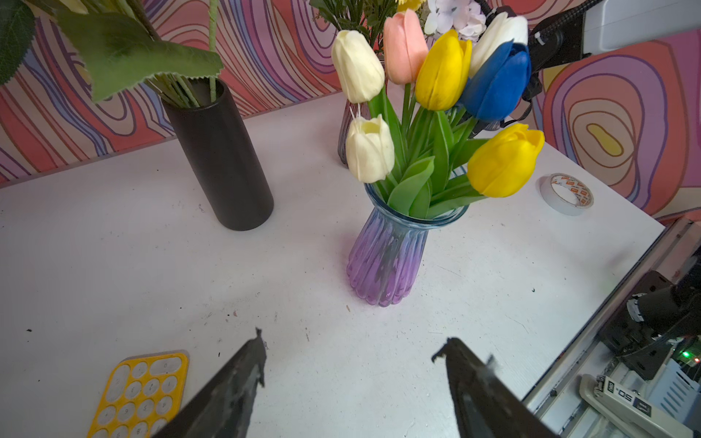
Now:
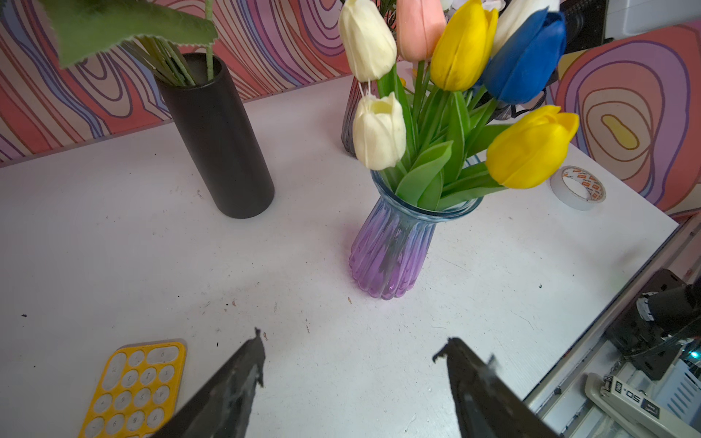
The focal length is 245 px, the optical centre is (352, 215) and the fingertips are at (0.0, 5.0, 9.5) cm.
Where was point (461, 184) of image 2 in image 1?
[447, 193]
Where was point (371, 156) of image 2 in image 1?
[362, 170]
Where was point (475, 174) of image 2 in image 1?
[459, 185]
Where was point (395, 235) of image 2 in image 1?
[389, 243]
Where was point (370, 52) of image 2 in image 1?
[360, 78]
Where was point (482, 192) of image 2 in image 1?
[467, 201]
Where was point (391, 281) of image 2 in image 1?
[388, 289]
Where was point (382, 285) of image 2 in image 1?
[379, 292]
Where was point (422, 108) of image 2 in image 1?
[410, 124]
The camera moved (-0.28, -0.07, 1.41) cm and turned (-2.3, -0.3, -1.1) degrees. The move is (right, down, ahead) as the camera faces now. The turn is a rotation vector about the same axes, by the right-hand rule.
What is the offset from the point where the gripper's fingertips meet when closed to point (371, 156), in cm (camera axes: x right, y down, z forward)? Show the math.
In image 1: (362, 170)
Lens distortion: small
Corrected for the turn = (362, 170) rotated by (2.3, 0.3, 1.1) degrees = (364, 160)
Parallax in x = 364 - 371 = -7 px, too small to triangulate
Depth ≈ 14.7 cm
Right of the camera ≈ 1.1 cm
Down from the camera ≈ -3.3 cm
Offset = (right, down, depth) - fingertips = (1.1, -3.3, 14.7) - (0.0, 5.0, 9.5) = (1.1, -8.3, 5.2) cm
Between the fingers? no
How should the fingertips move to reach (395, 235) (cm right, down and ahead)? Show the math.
In image 1: (389, 243)
Lens distortion: small
Corrected for the turn = (389, 243) rotated by (2.3, 0.3, 1.1) degrees = (390, 234)
Parallax in x = 390 - 395 = -5 px, too small to triangulate
Depth ≈ 25.1 cm
Right of the camera ≈ 4.5 cm
Down from the camera ≈ 1.9 cm
Offset = (right, down, depth) - fingertips = (4.5, 1.9, 25.1) - (0.0, 5.0, 9.5) = (4.5, -3.1, 15.6) cm
Between the fingers? no
